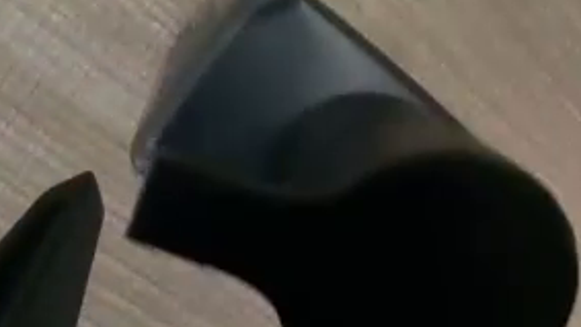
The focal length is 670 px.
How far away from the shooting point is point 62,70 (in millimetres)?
186

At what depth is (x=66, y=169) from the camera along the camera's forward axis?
0.629 feet

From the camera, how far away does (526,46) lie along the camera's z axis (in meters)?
0.202

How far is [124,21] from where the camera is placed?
0.606ft

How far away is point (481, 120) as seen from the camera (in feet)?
0.676

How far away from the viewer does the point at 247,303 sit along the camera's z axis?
8.28 inches

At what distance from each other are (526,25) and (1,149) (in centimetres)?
15.4

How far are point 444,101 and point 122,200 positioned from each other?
10.0cm

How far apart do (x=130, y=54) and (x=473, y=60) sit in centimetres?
9.8

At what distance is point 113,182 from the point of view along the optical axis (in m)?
0.195

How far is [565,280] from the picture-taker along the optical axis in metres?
0.071

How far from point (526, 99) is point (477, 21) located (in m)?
0.029

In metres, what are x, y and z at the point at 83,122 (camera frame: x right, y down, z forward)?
(-0.057, -0.011, 0.189)

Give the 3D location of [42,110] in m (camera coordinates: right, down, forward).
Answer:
(-0.068, -0.014, 0.187)

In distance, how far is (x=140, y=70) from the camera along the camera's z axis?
188 millimetres

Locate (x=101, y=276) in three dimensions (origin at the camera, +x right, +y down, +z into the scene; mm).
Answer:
(-57, 34, 201)
